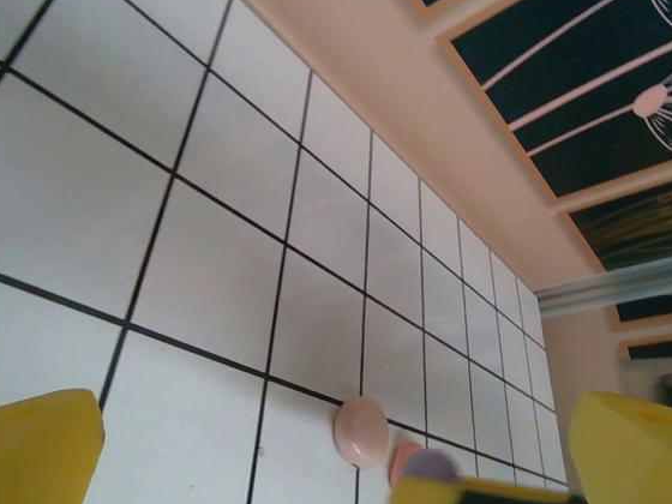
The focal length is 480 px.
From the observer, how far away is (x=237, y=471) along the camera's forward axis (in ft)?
0.89

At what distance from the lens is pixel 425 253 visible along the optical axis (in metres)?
0.54

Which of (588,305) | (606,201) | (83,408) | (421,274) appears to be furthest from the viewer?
(588,305)

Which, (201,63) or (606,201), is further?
(606,201)

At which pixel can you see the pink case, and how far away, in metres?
(361,430), 0.336 metres

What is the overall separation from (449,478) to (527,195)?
1.695 ft

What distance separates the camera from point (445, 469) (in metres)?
0.22

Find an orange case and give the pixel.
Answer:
(401, 460)

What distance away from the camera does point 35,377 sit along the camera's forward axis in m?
0.20

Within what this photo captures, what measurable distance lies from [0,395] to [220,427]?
0.11 metres

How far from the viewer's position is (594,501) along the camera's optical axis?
8.6 cm

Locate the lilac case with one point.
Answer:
(437, 468)

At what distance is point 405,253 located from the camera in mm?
501

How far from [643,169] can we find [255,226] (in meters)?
0.52

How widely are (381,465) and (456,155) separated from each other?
38.1cm

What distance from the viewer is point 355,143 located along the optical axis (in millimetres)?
485

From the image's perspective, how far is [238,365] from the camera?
0.29 metres

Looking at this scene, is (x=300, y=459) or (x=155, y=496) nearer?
(x=155, y=496)

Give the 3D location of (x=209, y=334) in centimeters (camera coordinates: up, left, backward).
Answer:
(-4.9, 7.5, -28.1)

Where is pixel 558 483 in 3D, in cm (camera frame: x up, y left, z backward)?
(-31.8, -30.7, -66.1)
